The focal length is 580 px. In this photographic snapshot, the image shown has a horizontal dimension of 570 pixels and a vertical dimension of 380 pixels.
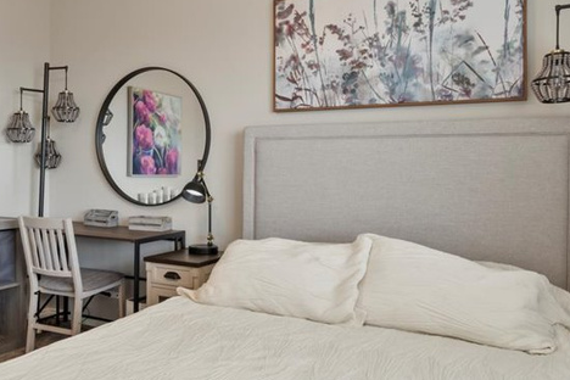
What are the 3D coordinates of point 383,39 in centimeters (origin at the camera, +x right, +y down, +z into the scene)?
(50, -80, 311)

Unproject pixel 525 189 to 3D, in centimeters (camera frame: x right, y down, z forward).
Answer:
(106, -1, 278)

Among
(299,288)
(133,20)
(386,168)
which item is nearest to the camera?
(299,288)

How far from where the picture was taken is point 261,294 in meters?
2.49

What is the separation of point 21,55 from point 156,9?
1098mm

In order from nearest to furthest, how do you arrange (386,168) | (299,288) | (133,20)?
(299,288)
(386,168)
(133,20)

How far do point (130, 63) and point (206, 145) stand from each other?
856 millimetres

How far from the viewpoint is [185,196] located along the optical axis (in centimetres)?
330

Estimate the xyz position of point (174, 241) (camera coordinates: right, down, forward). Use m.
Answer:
(-0.72, 0.33, 3.66)

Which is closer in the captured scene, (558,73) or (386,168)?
(558,73)

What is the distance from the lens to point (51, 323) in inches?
142

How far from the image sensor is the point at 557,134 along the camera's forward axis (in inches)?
107

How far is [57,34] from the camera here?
411 cm

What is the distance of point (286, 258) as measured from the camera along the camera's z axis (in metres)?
2.59

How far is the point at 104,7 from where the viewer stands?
3.91m

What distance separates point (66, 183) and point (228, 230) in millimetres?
1390

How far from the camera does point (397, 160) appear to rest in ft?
9.82

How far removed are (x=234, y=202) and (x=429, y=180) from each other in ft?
3.84

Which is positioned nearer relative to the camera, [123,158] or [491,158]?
[491,158]

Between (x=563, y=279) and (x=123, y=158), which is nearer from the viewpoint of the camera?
(x=563, y=279)

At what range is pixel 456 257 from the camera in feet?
8.18

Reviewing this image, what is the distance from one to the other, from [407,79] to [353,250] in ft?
3.26

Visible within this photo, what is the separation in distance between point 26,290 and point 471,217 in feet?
8.82
